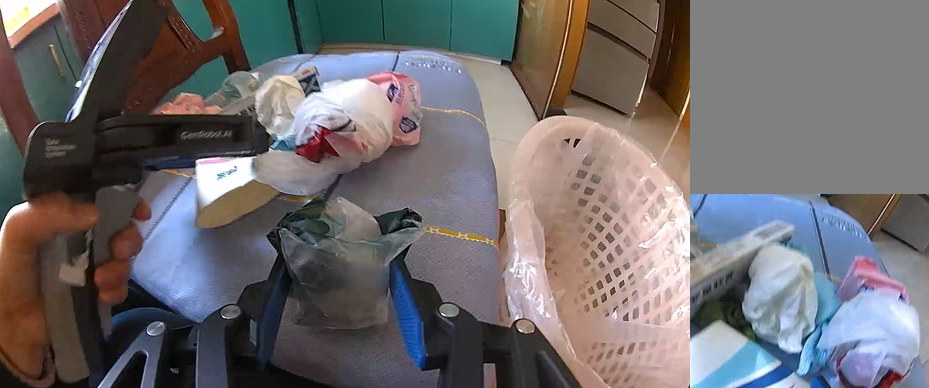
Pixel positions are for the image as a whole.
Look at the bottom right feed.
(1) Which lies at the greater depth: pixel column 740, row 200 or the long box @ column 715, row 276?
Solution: pixel column 740, row 200
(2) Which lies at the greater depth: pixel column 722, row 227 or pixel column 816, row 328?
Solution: pixel column 722, row 227
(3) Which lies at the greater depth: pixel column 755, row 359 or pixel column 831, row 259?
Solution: pixel column 831, row 259
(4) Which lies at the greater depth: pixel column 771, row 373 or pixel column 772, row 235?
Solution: pixel column 772, row 235
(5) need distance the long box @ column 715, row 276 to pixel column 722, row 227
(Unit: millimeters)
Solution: 127
